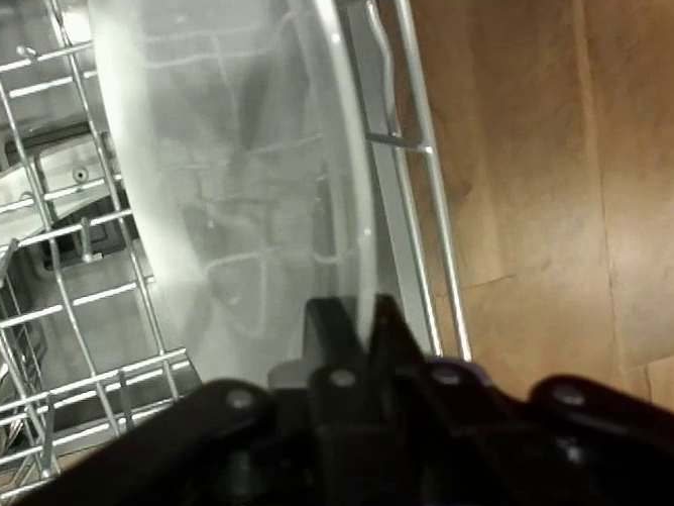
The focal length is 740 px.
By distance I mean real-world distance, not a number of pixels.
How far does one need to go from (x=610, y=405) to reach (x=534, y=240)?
1.091 metres

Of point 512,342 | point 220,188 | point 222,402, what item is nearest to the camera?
point 222,402

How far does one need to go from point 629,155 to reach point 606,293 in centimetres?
21.6

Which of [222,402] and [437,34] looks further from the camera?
[437,34]

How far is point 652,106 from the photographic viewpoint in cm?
118.9

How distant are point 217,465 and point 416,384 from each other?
40 millimetres

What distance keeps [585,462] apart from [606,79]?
3.703 ft

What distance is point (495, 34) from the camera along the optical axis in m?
1.090

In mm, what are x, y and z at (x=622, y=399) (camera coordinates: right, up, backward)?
(46, -24, -129)

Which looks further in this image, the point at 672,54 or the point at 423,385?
the point at 672,54

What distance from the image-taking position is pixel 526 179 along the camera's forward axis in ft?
3.794

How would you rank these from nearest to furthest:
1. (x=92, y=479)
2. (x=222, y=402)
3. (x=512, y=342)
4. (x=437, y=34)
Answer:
1. (x=92, y=479)
2. (x=222, y=402)
3. (x=437, y=34)
4. (x=512, y=342)

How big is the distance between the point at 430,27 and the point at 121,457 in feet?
3.376

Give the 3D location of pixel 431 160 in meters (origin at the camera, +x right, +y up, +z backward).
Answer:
(0.036, 0.036, -0.298)

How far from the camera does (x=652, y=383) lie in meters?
1.314

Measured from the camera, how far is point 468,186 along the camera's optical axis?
113.3cm

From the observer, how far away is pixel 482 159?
1.130 meters

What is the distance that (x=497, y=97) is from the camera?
3.651ft

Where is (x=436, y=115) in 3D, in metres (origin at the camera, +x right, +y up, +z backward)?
(0.137, 0.195, -1.093)

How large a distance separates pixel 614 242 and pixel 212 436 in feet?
3.952

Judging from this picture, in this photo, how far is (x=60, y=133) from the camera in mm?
758

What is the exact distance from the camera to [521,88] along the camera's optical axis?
1.120 meters

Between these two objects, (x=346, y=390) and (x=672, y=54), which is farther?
(x=672, y=54)
